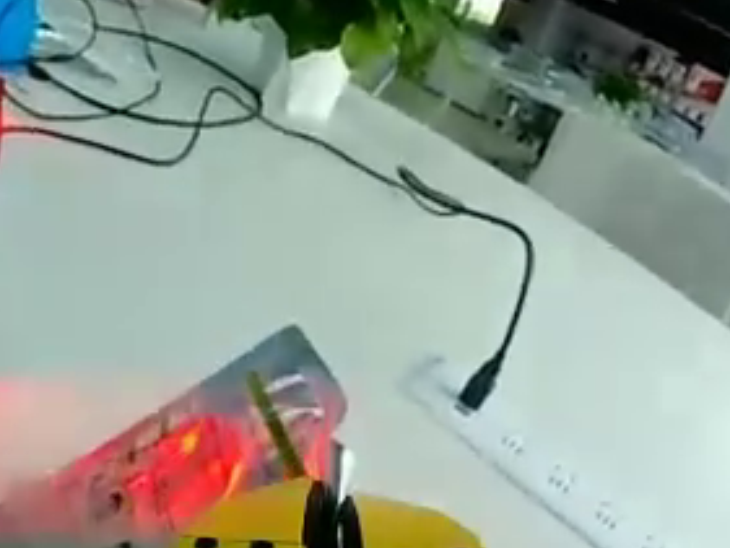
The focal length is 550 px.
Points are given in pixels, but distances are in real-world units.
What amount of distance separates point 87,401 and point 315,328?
0.172 metres

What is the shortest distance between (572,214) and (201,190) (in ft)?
2.283

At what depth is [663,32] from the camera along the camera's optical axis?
14.618 feet

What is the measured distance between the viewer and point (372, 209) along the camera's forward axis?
1.939ft

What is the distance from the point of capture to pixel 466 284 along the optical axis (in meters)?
0.526

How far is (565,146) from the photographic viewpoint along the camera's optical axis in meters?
0.962

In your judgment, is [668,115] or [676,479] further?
[668,115]

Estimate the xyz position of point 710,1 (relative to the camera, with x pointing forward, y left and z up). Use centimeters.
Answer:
(399.1, -330.9, 248.6)

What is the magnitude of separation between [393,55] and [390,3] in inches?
3.00

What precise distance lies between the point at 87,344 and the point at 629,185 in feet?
2.932

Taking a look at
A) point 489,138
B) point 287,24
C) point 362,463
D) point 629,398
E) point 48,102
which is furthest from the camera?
point 489,138

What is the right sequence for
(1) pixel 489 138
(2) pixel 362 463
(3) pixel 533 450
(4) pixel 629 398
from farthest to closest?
(1) pixel 489 138
(4) pixel 629 398
(3) pixel 533 450
(2) pixel 362 463

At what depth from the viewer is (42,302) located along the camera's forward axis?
0.963 feet

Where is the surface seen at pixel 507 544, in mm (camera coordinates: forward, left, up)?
(276, -80, -153)

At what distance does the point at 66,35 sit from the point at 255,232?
56.3 centimetres

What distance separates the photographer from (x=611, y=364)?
0.493 meters

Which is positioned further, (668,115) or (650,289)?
(668,115)

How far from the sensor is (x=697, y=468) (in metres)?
0.392

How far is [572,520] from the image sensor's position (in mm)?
305

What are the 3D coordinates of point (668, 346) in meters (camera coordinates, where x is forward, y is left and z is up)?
(0.578, -0.357, -0.093)

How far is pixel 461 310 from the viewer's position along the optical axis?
478mm

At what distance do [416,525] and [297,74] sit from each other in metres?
0.726

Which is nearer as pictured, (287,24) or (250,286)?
(250,286)
